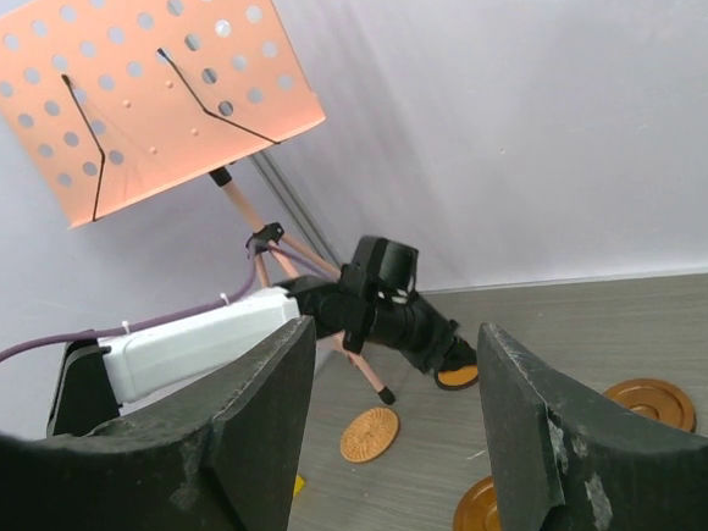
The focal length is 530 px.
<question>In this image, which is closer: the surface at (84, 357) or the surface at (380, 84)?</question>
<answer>the surface at (84, 357)</answer>
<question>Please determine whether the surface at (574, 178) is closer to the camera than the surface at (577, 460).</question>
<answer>nope</answer>
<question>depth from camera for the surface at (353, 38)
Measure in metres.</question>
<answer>about 0.792 metres</answer>
